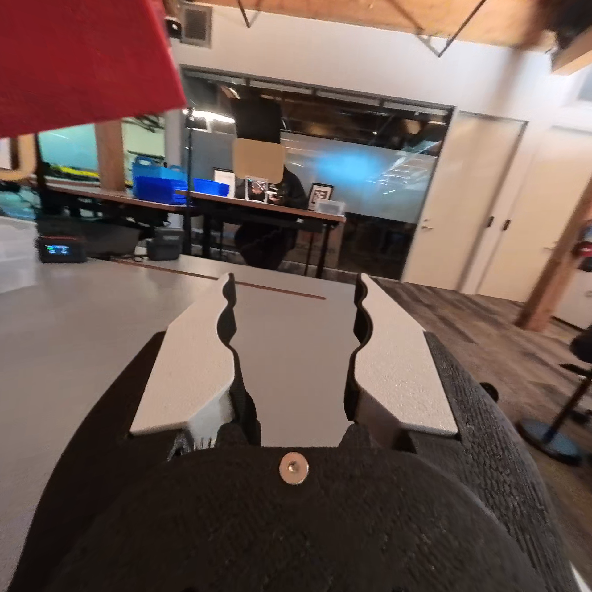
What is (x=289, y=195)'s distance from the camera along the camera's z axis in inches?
90.12

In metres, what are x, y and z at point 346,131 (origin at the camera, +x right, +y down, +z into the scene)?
(0.716, -2.325, 3.504)

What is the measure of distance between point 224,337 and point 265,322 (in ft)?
1.071

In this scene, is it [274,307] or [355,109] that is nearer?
[274,307]

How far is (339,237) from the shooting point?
4.073 m

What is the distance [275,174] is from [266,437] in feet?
5.666

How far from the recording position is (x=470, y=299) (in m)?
3.711

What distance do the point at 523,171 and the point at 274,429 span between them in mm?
4832

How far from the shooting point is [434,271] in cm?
400.2

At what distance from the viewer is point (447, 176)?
3.537 metres

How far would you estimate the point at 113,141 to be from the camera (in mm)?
2516

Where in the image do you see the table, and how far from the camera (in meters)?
(80, 320), 0.338 meters

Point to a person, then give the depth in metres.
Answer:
[292, 190], 2.320 metres

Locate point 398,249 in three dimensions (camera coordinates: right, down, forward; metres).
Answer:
(1.638, -0.737, 3.969)

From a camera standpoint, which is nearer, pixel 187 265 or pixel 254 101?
pixel 187 265

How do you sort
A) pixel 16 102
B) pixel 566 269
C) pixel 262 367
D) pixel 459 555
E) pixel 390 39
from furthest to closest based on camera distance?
pixel 390 39
pixel 566 269
pixel 262 367
pixel 16 102
pixel 459 555

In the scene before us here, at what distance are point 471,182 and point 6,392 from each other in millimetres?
4647

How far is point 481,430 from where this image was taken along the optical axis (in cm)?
6.0

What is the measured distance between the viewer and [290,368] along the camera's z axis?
0.313 m
